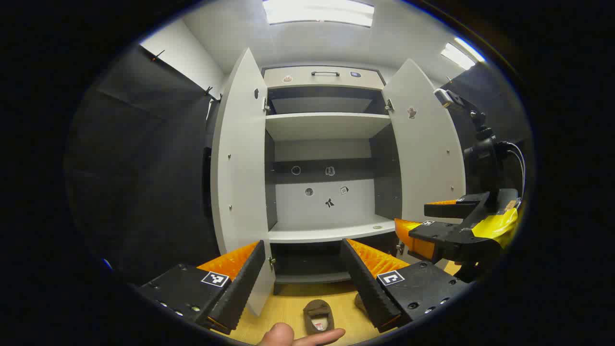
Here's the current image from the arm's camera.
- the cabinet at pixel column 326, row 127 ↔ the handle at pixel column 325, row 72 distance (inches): 12.6
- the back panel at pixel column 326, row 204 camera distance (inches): 28.4
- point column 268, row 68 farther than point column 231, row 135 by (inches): 12.1
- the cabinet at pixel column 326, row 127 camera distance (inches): 24.4
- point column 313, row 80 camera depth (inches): 22.0
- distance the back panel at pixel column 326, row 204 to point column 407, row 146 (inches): 18.3
